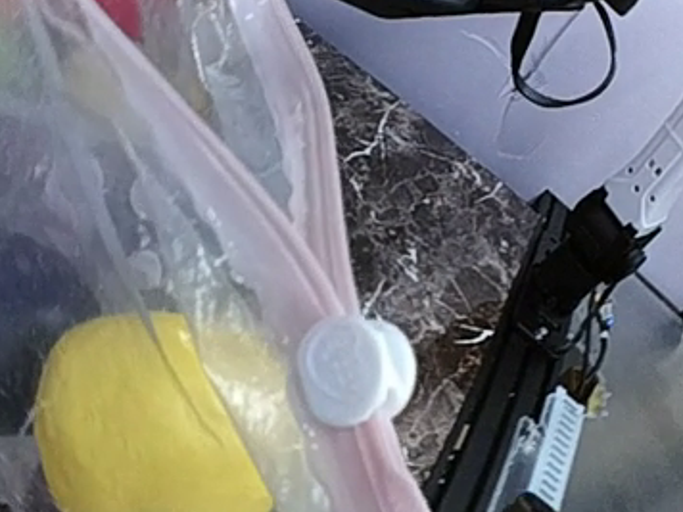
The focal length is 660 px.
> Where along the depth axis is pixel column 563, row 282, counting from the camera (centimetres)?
About 67.6 cm.
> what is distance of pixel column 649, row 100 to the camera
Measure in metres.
The depth is 0.780 m.
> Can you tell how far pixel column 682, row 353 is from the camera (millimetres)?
It's about 820 mm away.
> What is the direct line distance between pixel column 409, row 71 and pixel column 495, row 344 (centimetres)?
Around 44.3 cm, point to point.
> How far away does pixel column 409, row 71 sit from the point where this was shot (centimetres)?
89.9 cm from the camera.
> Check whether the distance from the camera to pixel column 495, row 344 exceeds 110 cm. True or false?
false
